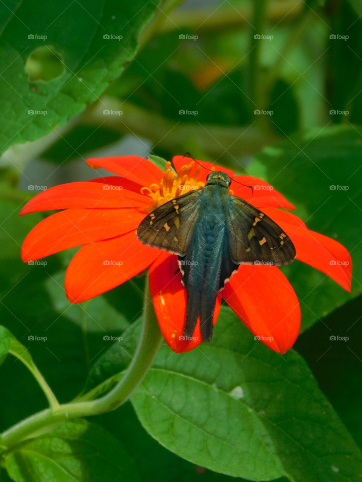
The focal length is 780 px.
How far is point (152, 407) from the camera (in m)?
0.19
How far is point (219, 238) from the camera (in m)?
0.17
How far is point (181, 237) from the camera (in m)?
0.17
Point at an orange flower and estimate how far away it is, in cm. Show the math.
Position in the image: (128, 257)
Edges: (22, 208), (348, 288)
Apparent size = sqrt((348 - 22)^2 + (288 - 208)^2) = 336 px
Real size: about 7.5 cm
Distance = focal length * real size / apparent size = 780 * 7.5 / 336 = 17.4 cm
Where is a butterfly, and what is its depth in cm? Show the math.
Position in the image: (213, 243)
Edges: (184, 334), (230, 179)
Apparent size = sqrt((230 - 184)^2 + (334 - 179)^2) = 162 px
Real size: about 3.6 cm
Distance = focal length * real size / apparent size = 780 * 3.6 / 162 = 17.3 cm
